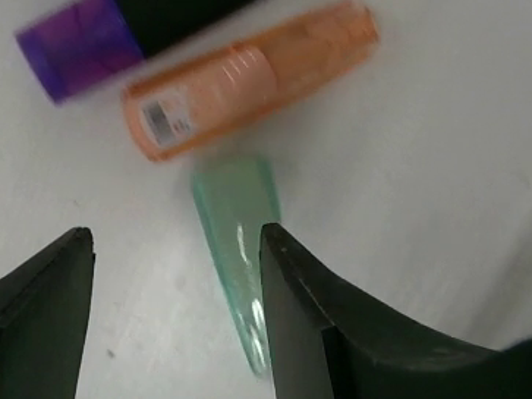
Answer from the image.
From which side should air be blown at the purple-capped highlighter located at (x=153, y=6) to move it toward the photo's middle, right or left?
[A] left [B] right
[A]
Hit the purple-capped highlighter located at (x=153, y=6) from its left side, as seen in the image: would it move toward the picture's middle?
[A] no [B] yes
[B]
